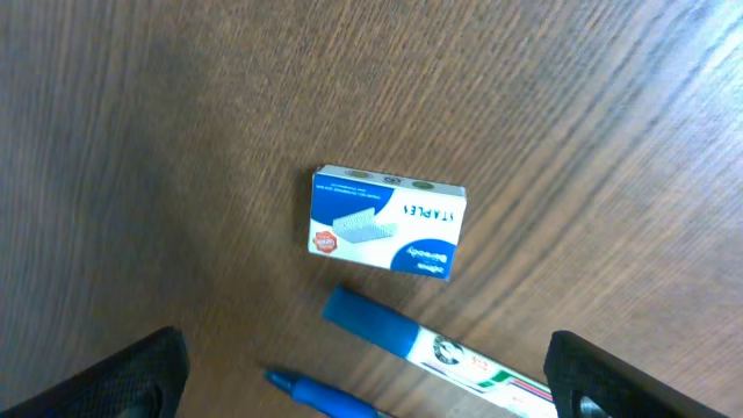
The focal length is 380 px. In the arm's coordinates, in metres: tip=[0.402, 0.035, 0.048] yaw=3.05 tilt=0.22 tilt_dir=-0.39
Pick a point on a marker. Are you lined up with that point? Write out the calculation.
Marker: at (354, 312)
Where the gripper would land: (393, 263)
Error right in the picture ≈ -0.015 m
Error up in the picture ≈ -0.025 m
Picture right, in the arm's axes = (cos(yaw), sin(yaw)) = (cos(3.05), sin(3.05)) = (-0.996, 0.091)
Picture up, in the arm's axes = (-sin(yaw), cos(yaw)) = (-0.091, -0.996)
Move = error right × picture right + error up × picture up = -0.015 × (-0.996, 0.091) + (-0.025) × (-0.091, -0.996) = (0.017, 0.024) m
Goal = tip + move = (0.402, 0.035) + (0.017, 0.024) = (0.419, 0.059) m
Length of the move = √(0.017² + 0.024²) = 0.029 m
Lined up (within 0.02 m)? 0.029 ≥ 0.02, so no
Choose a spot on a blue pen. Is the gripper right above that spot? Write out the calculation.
Blue pen: at (314, 394)
Where the gripper would land: (393, 263)
Error right in the picture ≈ -0.036 m
Error up in the picture ≈ -0.078 m
Picture right, in the arm's axes = (cos(yaw), sin(yaw)) = (cos(3.05), sin(3.05)) = (-0.996, 0.091)
Picture up, in the arm's axes = (-sin(yaw), cos(yaw)) = (-0.091, -0.996)
Move = error right × picture right + error up × picture up = -0.036 × (-0.996, 0.091) + (-0.078) × (-0.091, -0.996) = (0.043, 0.074) m
Goal = tip + move = (0.402, 0.035) + (0.043, 0.074) = (0.445, 0.109) m
Length of the move = √(0.043² + 0.074²) = 0.086 m
Lined up (within 0.02 m)? 0.086 ≥ 0.02, so no
